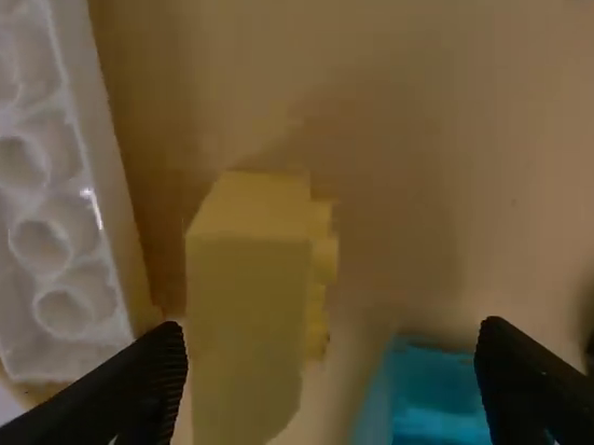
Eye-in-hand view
In top-left-origin pixel coordinates, is the y of the teal block at column 436, row 398 minus the y of the yellow block at column 248, row 305 negative or positive?
Answer: Positive.
Taking horizontal pixel position as a number rising toward the right, does the teal block at column 436, row 398 score higher than the white block at column 67, row 175?
Answer: Yes.
If the yellow block at column 248, row 305 is dragged toward the white block at column 67, row 175, which side of the yellow block at column 248, row 305 trails, right or left?
Answer: Right.
Drawing a vertical divider line midway between the teal block at column 436, row 398 and the yellow block at column 248, row 305, which side of it is the yellow block at column 248, row 305 on, right or left?
Answer: Left.
